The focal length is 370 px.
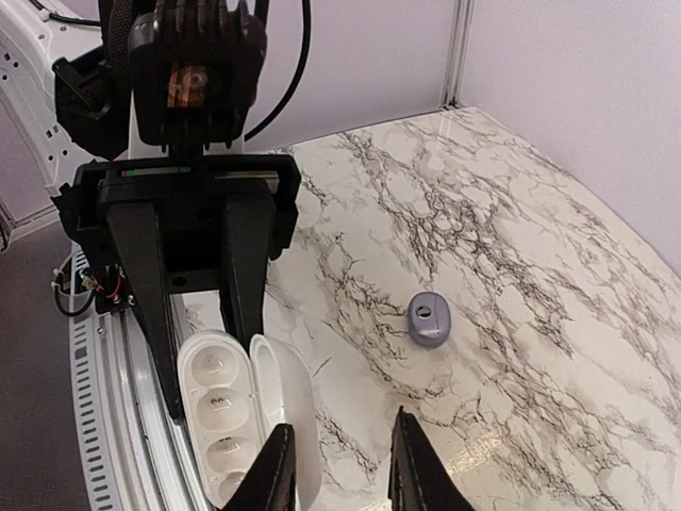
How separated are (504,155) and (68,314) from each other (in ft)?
2.52

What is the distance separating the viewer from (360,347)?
0.38m

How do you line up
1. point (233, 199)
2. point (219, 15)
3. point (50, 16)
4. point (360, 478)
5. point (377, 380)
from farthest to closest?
point (377, 380)
point (360, 478)
point (50, 16)
point (233, 199)
point (219, 15)

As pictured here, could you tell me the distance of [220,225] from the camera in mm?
150

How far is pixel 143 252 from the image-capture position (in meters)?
0.12

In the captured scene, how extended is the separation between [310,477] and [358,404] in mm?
259

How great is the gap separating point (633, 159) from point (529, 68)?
27.4cm

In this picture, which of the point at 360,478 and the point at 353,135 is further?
the point at 353,135

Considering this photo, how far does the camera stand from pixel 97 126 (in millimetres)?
192

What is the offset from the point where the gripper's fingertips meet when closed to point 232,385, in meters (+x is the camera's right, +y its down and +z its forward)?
(-0.031, -0.012, 0.010)

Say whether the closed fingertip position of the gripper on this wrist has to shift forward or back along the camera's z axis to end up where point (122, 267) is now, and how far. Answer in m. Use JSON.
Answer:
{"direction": "forward", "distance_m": 0.020}

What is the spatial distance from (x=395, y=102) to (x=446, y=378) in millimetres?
643

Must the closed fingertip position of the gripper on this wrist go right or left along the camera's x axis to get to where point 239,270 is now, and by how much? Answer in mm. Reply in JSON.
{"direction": "left", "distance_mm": 34}

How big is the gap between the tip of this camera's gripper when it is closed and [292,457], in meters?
0.02

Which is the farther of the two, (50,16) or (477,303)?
(477,303)

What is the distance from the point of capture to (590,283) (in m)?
0.43

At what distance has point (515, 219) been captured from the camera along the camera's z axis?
51.5 centimetres

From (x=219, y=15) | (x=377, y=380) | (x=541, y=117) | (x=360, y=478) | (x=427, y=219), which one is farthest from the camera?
(x=541, y=117)

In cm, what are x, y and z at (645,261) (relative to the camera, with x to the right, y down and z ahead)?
(51.7, 1.4, 45.2)

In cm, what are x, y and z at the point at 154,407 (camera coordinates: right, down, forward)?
(-18.6, 16.2, 33.3)

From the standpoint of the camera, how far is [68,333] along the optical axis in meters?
0.39

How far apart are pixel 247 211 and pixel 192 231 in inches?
1.16

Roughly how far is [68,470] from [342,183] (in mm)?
539

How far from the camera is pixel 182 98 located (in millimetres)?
91

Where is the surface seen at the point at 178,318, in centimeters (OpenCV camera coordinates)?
(-18.2, 7.8, 40.6)

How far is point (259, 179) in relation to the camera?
15.0 centimetres
